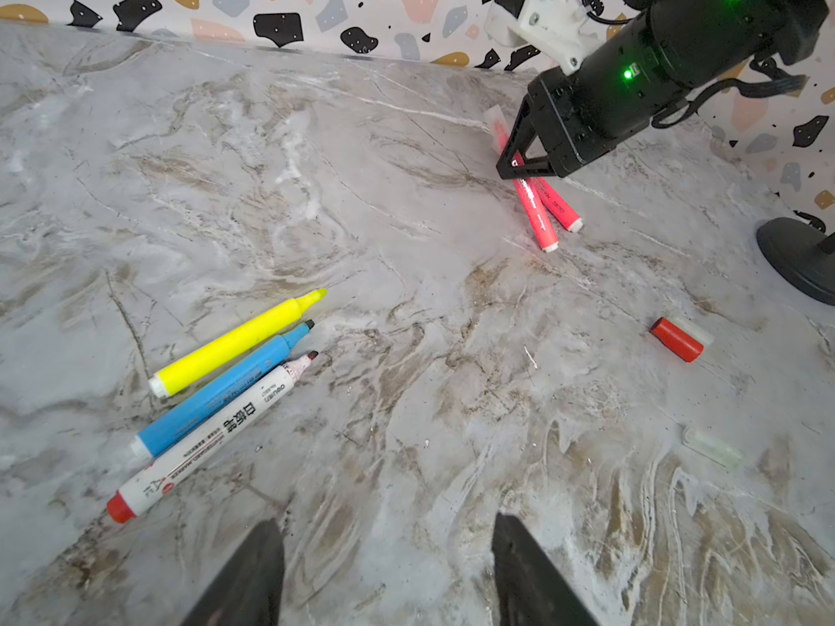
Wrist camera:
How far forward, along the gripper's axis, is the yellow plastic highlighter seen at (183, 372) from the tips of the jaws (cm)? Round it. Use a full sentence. The along-axis distance from the fingertips to the yellow plastic highlighter works out to 14 cm.
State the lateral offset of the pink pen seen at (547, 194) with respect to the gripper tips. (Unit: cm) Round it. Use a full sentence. The arm's lateral step to align the jaws with the pink pen seen at (547, 194) is 16 cm to the right.
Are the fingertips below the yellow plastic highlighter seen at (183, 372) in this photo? Yes.
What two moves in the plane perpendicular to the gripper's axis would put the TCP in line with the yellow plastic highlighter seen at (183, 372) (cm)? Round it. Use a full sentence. Aligning the claw with the yellow plastic highlighter seen at (183, 372) in gripper coordinates takes 12 cm to the left and 6 cm down.
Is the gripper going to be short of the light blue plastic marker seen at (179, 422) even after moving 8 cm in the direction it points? Yes
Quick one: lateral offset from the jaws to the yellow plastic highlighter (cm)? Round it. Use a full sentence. The arm's lateral step to align the jaws with the yellow plastic highlighter is 12 cm to the left.
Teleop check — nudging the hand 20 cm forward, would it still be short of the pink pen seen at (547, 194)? Yes
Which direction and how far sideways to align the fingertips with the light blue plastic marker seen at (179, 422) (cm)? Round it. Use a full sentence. For the fingers to line up with the light blue plastic marker seen at (179, 422), the hand should shift 12 cm to the left.
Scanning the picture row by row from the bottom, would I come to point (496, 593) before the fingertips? Yes.
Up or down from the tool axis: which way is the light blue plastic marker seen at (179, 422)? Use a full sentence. To aim directly at the light blue plastic marker seen at (179, 422), the end effector must shift, in its own frame, down.
